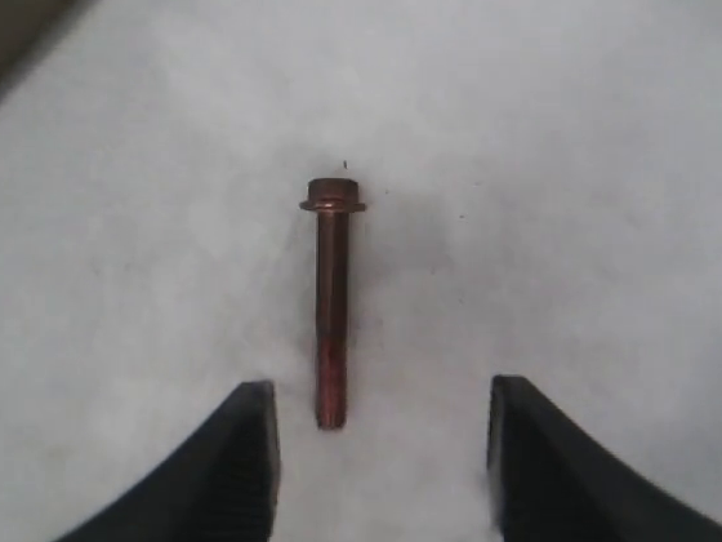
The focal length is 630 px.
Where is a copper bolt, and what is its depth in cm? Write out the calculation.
Location: (333, 196)
Endpoints: (333, 178), (333, 429)
Apparent size = 429 - 178 = 251 px
Physical size ≈ 7.0 cm
Depth = focal length × physical size / apparent size = 630 × 7.0 / 251 = 17.6 cm
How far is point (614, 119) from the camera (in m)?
0.203
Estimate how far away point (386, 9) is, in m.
0.193
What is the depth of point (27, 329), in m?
0.173
